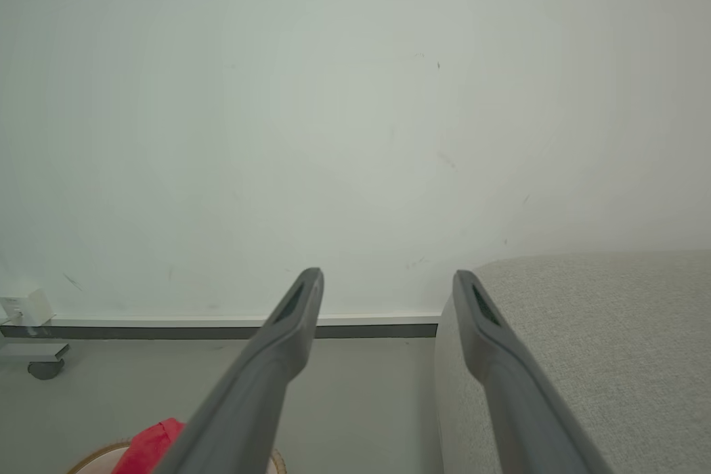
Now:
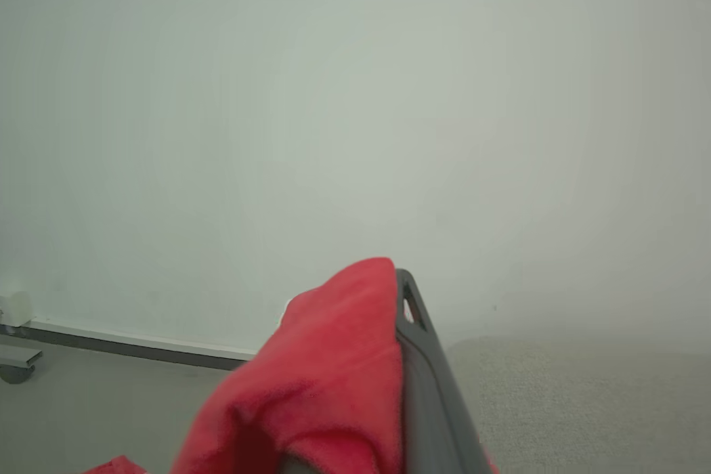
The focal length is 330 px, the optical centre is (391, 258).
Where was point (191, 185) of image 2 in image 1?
[188, 157]
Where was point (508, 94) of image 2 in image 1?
[495, 16]
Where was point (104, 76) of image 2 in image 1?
[82, 55]
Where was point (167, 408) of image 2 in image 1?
[201, 379]
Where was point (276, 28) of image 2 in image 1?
out of view
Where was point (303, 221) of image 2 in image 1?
[304, 178]
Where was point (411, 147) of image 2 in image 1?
[403, 86]
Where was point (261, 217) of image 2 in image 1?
[262, 180]
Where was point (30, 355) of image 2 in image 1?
[57, 349]
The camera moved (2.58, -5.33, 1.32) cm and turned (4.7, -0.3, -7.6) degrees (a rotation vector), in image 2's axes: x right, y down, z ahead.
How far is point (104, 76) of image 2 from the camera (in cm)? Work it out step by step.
In image 1: (82, 55)
Lens distortion: too large to triangulate
Depth ≈ 58.4 cm
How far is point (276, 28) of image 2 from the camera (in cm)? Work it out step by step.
In image 1: out of view, so can't triangulate
Depth ≈ 53.4 cm
